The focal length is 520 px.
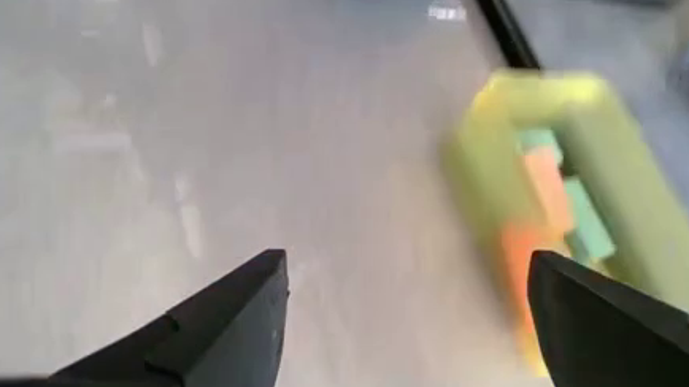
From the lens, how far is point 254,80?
1.065 feet

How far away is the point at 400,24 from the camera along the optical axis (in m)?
0.414

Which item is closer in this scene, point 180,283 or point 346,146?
point 180,283

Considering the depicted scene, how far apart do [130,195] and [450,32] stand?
0.299 metres

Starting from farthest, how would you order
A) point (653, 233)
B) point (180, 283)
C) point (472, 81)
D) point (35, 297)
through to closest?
point (472, 81)
point (653, 233)
point (180, 283)
point (35, 297)

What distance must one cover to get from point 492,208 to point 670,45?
3.016 meters

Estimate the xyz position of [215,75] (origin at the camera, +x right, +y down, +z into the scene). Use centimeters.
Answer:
(-7.8, -7.2, 31.4)

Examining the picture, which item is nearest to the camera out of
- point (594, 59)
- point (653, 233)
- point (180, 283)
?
point (180, 283)

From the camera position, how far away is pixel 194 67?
0.310 meters

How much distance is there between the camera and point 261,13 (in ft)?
1.162

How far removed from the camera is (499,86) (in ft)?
1.067

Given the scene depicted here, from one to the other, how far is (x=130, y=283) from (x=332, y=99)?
0.569ft

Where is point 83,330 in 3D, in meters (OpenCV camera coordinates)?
(-0.112, 0.059, 0.224)

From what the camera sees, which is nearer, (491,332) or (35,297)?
(35,297)

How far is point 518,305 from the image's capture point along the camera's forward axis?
0.315 m

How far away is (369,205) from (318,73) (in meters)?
0.100

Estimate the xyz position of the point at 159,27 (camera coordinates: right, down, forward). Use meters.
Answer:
(-0.112, -0.100, 0.313)

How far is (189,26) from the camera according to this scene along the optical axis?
323 mm

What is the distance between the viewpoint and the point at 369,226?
31.2cm

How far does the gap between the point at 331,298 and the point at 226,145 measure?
0.105 meters

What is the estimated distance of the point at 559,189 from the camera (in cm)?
36.2

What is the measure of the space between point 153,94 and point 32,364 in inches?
5.87

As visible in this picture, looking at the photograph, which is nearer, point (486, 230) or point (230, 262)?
point (230, 262)
